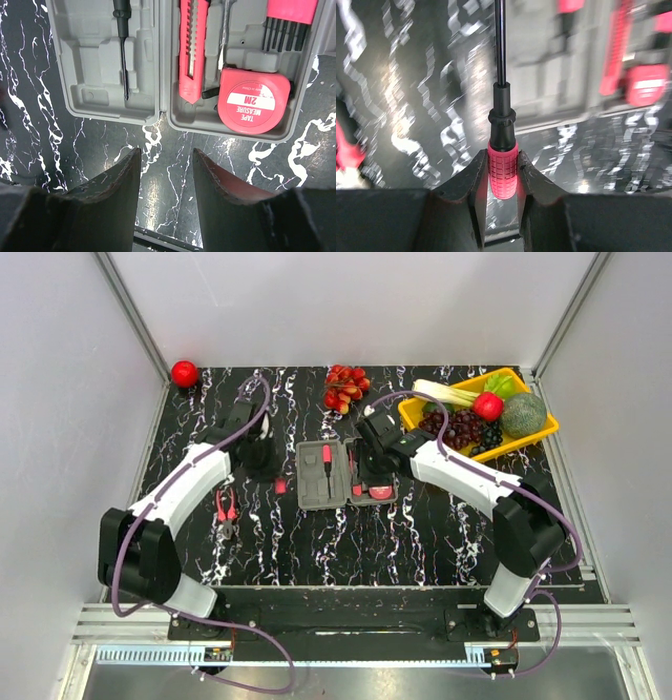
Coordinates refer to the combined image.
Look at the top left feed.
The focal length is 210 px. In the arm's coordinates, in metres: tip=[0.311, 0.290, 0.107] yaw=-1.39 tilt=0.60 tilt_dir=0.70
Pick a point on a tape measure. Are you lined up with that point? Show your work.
Tape measure: pixel (253, 102)
Where the gripper would land if lowered vertically: (191, 122)
Gap right in the picture: about 0.058 m
Gap up in the picture: about 0.028 m
Picture right, in the arm's axes = (cos(yaw), sin(yaw)) = (cos(-1.39), sin(-1.39)) = (0.180, -0.984)
Picture up, in the arm's axes = (-sin(yaw), cos(yaw)) = (0.984, 0.180)
Move = gap right * picture right + gap up * picture up = 0.058 * (0.180, -0.984) + 0.028 * (0.984, 0.180) = (0.038, -0.052) m
Goal = tip + move = (0.311, 0.290) + (0.038, -0.052) = (0.349, 0.238) m
Length of the move = sqrt(0.038^2 + (-0.052)^2) = 0.064 m
Lined up (within 0.02 m)? 0.064 >= 0.02, so no
